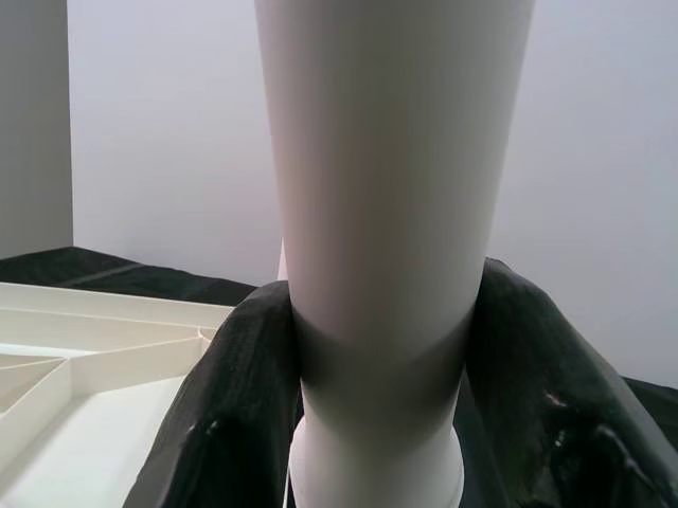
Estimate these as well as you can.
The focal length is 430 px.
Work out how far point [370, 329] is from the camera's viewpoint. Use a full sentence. Point [370, 329] appears at a camera distance of 69 mm.
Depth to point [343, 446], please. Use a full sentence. The camera's distance to point [343, 446] comes out to 84 mm.
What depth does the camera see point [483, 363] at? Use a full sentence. Point [483, 363] lies at roughly 76 mm from the camera.
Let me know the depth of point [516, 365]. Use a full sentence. The range from the camera to point [516, 365] is 66 mm.
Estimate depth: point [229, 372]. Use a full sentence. From the viewpoint of this photo, point [229, 372] is 63 mm away.
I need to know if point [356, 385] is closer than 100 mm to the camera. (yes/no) yes
